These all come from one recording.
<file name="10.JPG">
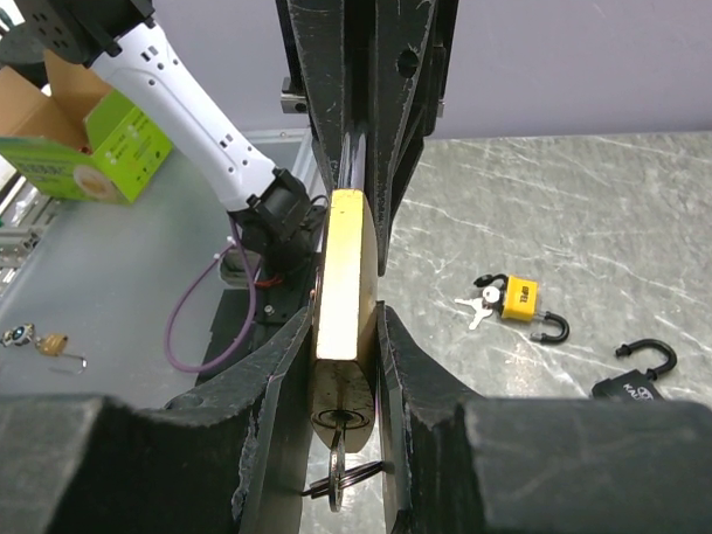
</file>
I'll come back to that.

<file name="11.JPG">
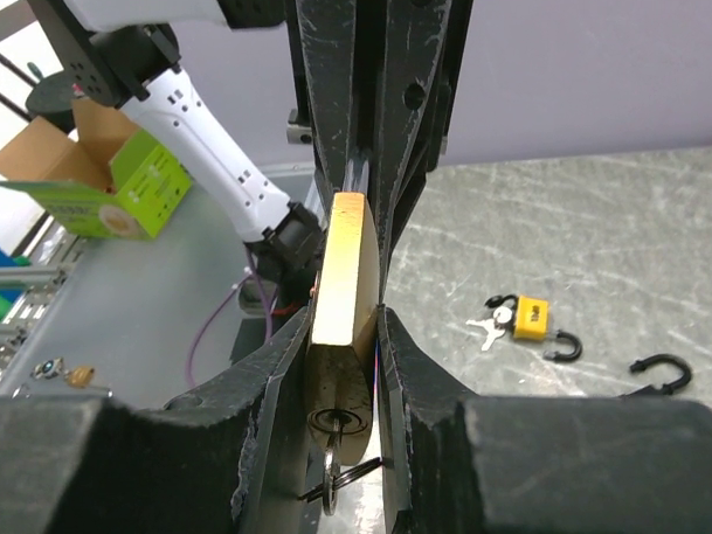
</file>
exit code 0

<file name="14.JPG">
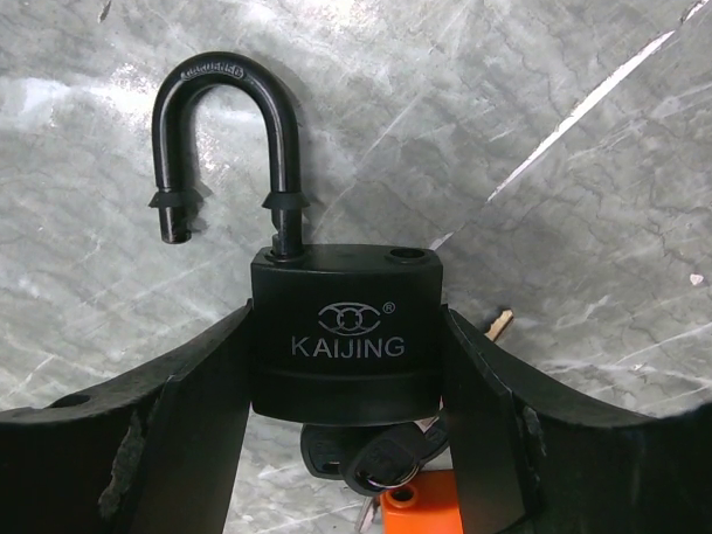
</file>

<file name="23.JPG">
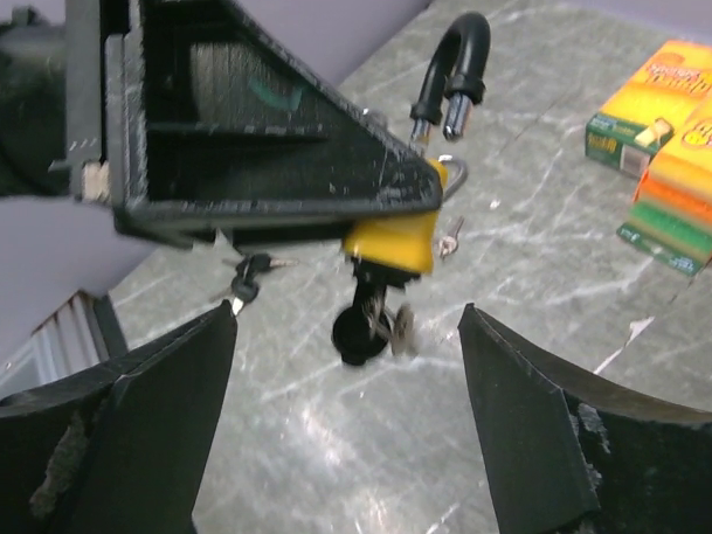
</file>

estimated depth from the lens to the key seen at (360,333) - 172mm
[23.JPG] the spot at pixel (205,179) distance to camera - 131mm
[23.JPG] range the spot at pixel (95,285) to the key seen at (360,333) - 646mm
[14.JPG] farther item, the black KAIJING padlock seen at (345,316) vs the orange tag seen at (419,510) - the orange tag
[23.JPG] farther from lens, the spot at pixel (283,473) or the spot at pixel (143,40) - the spot at pixel (283,473)
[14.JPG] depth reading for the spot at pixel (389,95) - 125mm
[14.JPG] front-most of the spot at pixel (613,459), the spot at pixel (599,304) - the spot at pixel (613,459)
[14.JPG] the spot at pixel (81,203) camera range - 139mm
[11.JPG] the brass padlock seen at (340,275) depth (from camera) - 108mm
